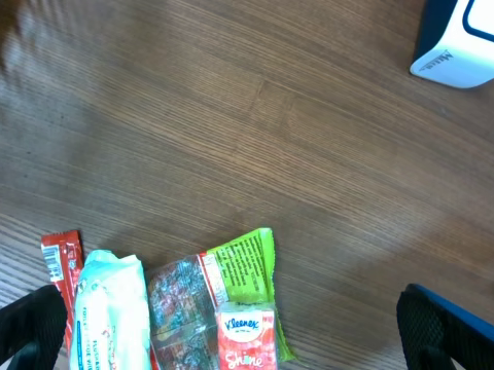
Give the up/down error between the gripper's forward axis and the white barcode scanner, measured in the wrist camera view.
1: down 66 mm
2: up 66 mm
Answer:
2
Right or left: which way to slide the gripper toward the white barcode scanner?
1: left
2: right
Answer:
2
